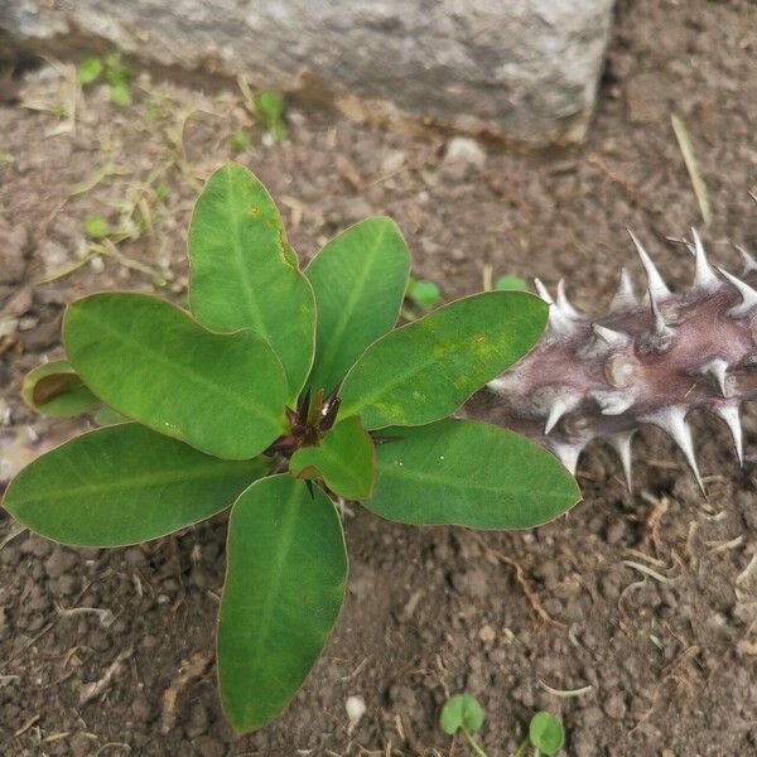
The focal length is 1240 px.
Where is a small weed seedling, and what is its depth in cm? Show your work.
Position in the image: (265, 109)
Endpoints: (240, 76), (285, 138)
Apparent size = sqrt((285 - 240)^2 + (138 - 76)^2) = 77 px
Real size: about 2.6 cm
Depth = focal length * real size / apparent size = 1240 * 2.6 / 77 = 41.9 cm
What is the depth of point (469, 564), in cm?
36.8
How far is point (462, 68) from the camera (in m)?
0.410
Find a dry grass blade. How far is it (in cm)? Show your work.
Position in the image: (692, 168)
Endpoints: (674, 114), (709, 223)
Apparent size = sqrt((709 - 674)^2 + (223 - 114)^2) = 114 px
Real size: about 4.0 cm
Depth = focal length * real size / apparent size = 1240 * 4.0 / 114 = 43.5 cm
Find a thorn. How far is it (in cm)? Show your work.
Position in the image: (678, 434)
Endpoints: (665, 409), (705, 496)
Apparent size = sqrt((705 - 665)^2 + (496 - 409)^2) = 96 px
Real size: about 2.5 cm
Depth = focal length * real size / apparent size = 1240 * 2.5 / 96 = 32.3 cm
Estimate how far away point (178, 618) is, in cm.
35.6
